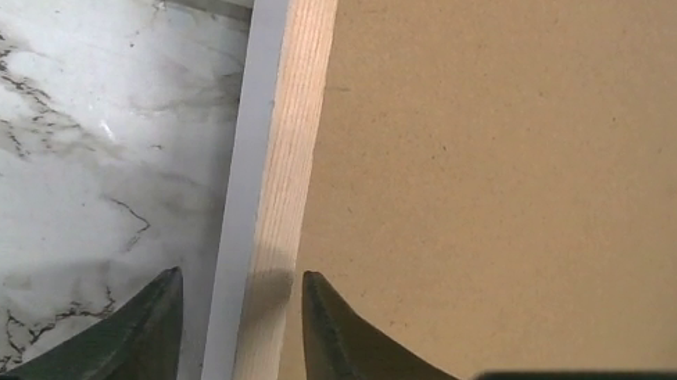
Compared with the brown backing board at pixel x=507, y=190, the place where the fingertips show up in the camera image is lower.
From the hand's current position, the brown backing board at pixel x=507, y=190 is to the right.
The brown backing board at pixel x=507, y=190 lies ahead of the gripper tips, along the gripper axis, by 5.5 centimeters.
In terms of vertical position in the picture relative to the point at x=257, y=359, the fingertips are further up.
